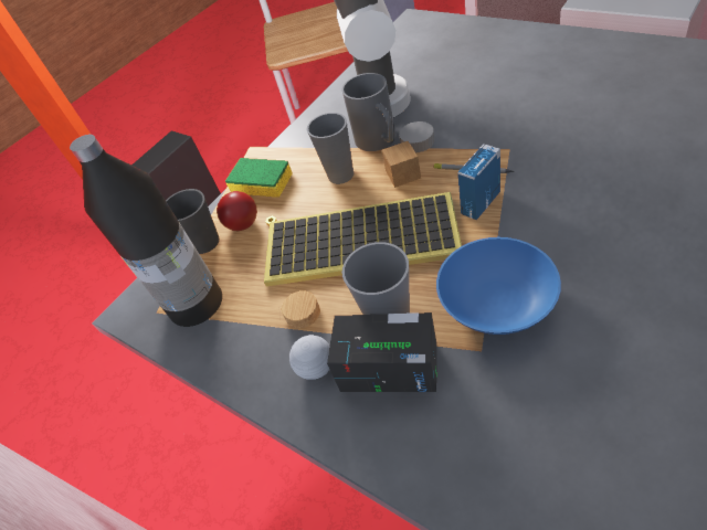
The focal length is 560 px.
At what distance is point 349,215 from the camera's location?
2.940 ft

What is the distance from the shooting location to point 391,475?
2.082 feet

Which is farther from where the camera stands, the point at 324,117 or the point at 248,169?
the point at 248,169

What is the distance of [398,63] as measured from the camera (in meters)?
1.192

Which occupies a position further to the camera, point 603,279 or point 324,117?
point 324,117

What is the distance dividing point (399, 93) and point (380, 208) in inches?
11.41

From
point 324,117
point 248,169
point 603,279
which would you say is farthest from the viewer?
point 248,169

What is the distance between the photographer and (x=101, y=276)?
91.92 inches

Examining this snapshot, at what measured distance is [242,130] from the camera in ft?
9.256

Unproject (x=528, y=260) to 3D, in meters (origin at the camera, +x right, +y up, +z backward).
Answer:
(0.238, 0.007, -0.757)

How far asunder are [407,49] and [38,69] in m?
1.202

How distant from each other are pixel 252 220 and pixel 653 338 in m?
0.609

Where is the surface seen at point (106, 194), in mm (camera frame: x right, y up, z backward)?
(-289, 82, -654)

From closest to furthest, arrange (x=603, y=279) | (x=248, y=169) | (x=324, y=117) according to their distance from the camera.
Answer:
(x=603, y=279), (x=324, y=117), (x=248, y=169)

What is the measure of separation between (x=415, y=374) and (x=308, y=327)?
195 mm

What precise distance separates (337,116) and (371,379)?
0.462 metres

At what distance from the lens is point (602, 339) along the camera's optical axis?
689mm

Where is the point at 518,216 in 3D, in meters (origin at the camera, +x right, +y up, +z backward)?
(0.251, 0.073, -0.845)

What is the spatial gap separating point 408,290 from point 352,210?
24.6 centimetres

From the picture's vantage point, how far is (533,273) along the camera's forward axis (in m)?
0.752

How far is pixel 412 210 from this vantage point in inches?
34.63

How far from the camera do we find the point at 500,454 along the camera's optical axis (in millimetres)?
625
